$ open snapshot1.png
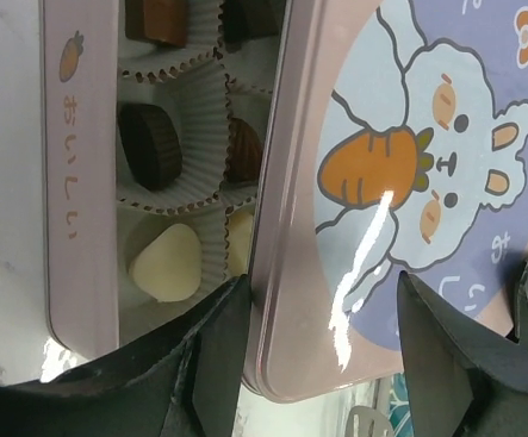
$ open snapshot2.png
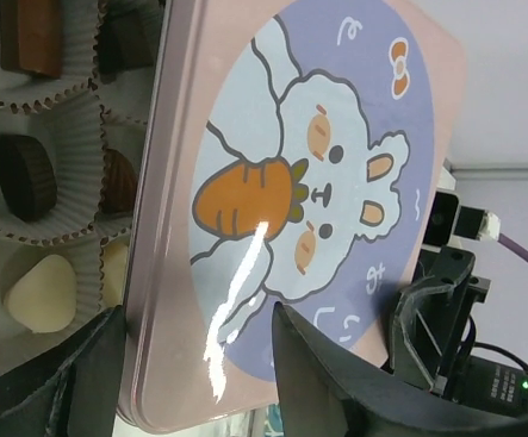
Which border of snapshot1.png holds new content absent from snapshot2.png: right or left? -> left
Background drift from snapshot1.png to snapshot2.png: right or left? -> left
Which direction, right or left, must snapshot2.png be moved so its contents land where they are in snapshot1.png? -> right
